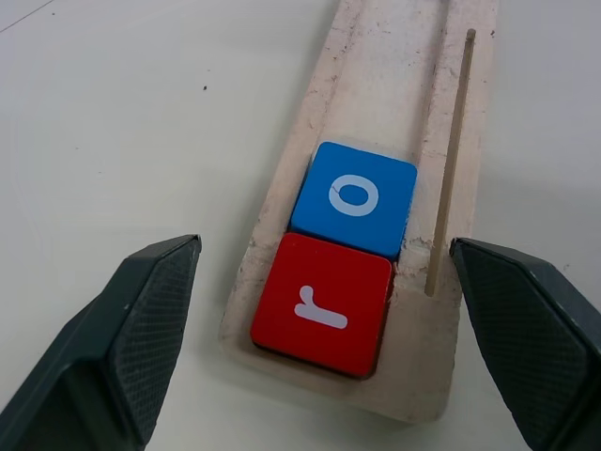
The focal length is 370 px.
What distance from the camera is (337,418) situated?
104 mm

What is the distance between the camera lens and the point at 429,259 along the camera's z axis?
0.105 m

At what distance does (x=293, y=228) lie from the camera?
0.104 m

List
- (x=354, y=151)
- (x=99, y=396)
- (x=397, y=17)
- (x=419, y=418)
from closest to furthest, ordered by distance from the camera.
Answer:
1. (x=99, y=396)
2. (x=419, y=418)
3. (x=354, y=151)
4. (x=397, y=17)

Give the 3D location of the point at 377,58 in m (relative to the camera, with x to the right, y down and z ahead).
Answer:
(0.029, -0.064, 0.136)

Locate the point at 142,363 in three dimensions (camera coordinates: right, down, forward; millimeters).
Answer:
(-28, 24, 65)

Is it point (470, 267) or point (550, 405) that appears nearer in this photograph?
point (550, 405)

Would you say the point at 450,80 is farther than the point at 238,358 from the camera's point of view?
Yes

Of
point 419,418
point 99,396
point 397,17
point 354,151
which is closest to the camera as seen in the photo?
point 99,396

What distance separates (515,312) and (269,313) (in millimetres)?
55

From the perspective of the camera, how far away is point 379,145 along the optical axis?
0.400 feet

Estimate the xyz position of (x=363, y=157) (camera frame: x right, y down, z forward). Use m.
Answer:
(0.020, -0.022, 0.112)

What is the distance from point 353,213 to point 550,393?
2.36 inches

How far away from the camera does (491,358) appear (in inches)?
3.20

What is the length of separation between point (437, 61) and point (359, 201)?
0.069 metres

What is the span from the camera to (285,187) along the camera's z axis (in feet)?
0.374

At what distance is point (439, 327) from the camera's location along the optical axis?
9.7 cm

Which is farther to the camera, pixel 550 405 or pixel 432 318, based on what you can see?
pixel 432 318

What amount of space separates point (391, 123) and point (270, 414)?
0.099 m

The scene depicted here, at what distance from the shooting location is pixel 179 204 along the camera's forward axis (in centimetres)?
12.6

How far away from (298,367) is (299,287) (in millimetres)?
20

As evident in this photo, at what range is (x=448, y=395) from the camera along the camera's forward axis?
0.298 feet

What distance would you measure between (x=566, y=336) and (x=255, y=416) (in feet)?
0.257
